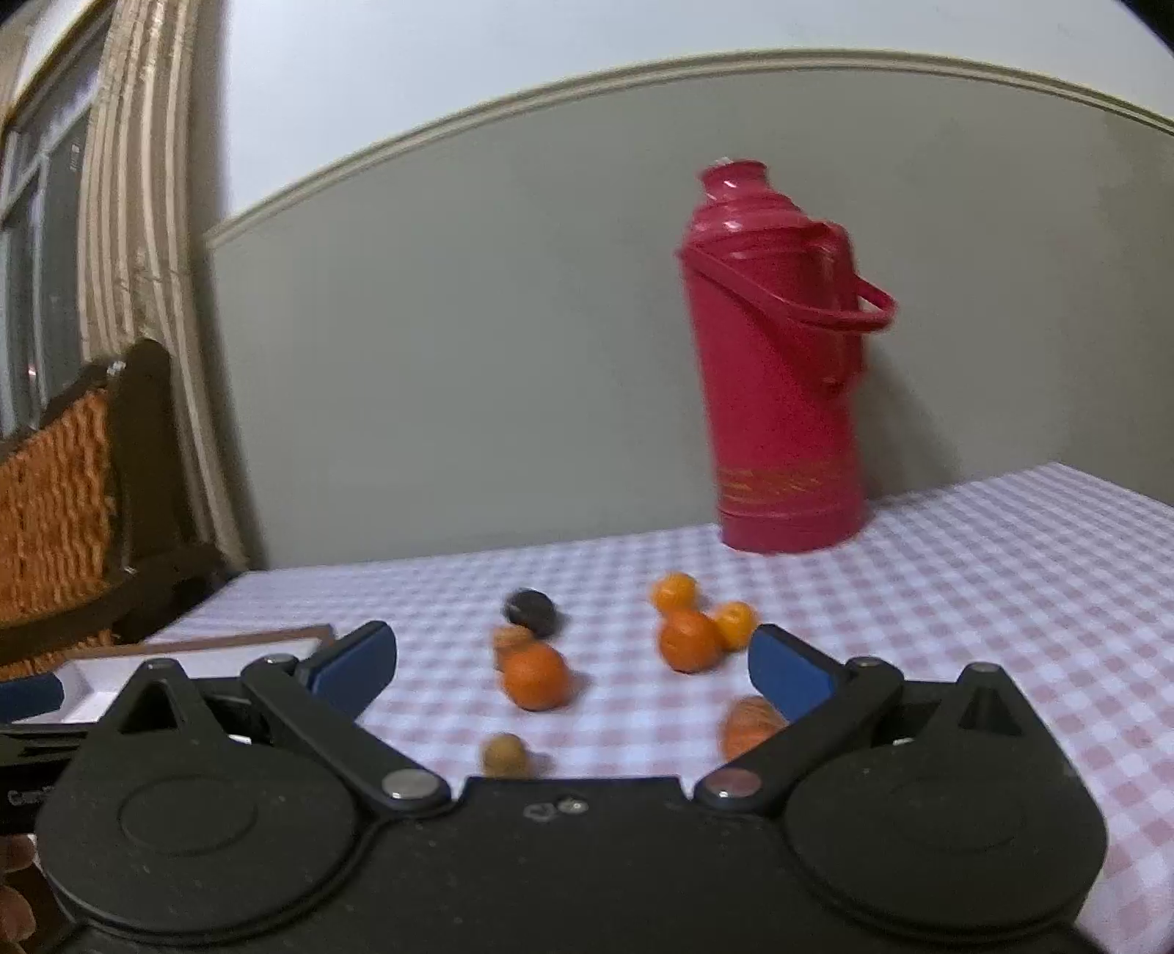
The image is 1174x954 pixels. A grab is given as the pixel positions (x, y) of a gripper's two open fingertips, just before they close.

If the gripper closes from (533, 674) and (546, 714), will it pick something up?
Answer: Yes

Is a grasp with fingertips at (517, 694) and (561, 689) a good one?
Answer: No

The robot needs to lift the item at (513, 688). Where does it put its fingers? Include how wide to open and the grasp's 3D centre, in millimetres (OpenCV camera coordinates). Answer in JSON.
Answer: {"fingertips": [[497, 696], [582, 685]], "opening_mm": 51, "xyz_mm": [-20, 115, 306]}

